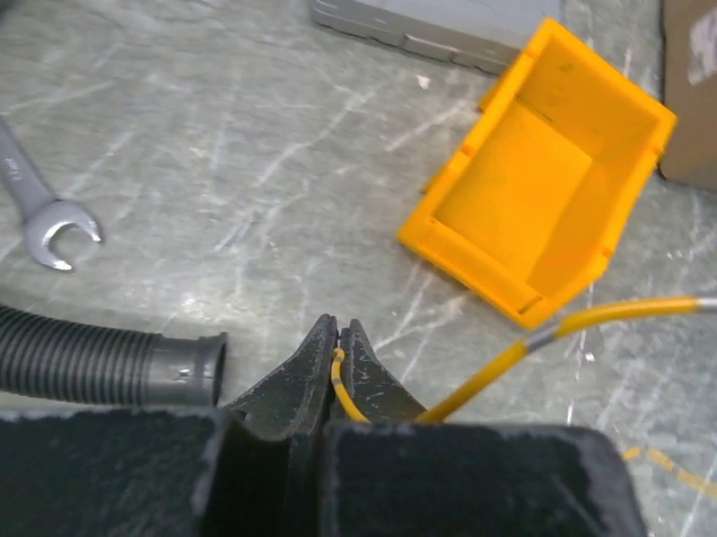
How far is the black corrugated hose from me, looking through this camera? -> 26.7cm
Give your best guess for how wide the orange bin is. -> 12.0cm
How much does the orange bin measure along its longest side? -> 18.4cm
